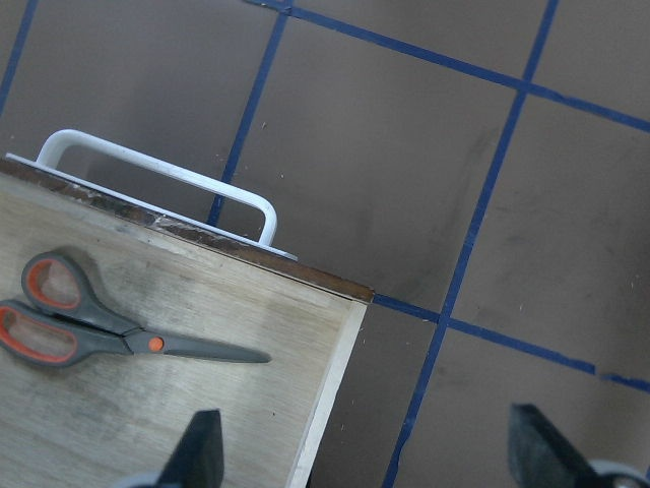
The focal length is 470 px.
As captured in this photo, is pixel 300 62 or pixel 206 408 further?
pixel 300 62

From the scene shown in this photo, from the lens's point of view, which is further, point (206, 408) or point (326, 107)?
point (326, 107)

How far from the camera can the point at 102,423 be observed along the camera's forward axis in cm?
33.7

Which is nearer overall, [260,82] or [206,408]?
[206,408]

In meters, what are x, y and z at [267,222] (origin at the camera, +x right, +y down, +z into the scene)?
(-0.039, -0.016, 0.315)

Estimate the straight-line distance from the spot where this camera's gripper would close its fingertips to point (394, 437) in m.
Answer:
0.327

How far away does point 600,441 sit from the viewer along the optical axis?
451 millimetres

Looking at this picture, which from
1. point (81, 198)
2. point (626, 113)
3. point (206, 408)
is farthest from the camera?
point (626, 113)

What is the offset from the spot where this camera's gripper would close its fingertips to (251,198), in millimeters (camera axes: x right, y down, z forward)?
(-62, -89, 155)

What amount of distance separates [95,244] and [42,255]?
0.036m

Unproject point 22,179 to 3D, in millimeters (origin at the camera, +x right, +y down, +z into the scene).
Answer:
(-182, -40, 282)

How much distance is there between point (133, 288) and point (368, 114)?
0.864 ft

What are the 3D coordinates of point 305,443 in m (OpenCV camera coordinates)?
(-0.013, 0.122, 0.290)

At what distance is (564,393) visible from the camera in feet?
1.481

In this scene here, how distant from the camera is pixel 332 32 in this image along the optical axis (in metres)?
0.453

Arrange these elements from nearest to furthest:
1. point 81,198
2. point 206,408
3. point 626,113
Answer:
point 81,198, point 206,408, point 626,113

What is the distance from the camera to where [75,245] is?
0.349 m

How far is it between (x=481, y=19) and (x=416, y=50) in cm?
6.8

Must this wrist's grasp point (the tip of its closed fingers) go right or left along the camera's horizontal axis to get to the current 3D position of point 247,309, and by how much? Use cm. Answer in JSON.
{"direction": "left", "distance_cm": 7.0}

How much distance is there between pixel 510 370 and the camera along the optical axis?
0.452 meters

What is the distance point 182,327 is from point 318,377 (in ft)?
0.346

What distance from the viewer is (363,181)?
45.4 cm

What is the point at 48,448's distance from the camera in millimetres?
335

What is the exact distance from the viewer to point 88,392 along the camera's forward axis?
0.339m

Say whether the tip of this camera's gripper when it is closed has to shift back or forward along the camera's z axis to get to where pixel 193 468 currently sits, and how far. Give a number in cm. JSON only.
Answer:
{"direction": "back", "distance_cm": 4.5}

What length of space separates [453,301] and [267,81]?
0.909 ft

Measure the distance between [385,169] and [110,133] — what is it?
0.888 feet
